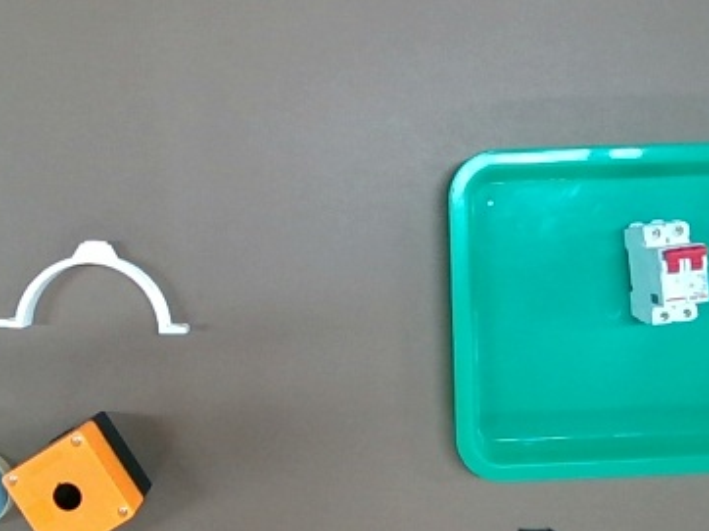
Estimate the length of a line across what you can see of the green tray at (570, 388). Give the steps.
Actual size: about 26.2 cm
Edge pixels: (656, 145), (666, 472)
Size in pixels = sqrt((666 - 656)^2 + (472 - 145)^2) = 327 px
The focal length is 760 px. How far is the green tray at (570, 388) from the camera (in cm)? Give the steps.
Distance = focal length * actual size / size in pixels = 760 * 26.2 / 327 = 60.9 cm
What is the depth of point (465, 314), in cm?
60.0
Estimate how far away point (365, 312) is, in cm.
62.3
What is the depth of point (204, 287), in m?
0.620
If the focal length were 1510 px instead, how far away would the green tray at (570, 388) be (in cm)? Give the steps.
Distance = focal length * actual size / size in pixels = 1510 * 26.2 / 327 = 121.0 cm
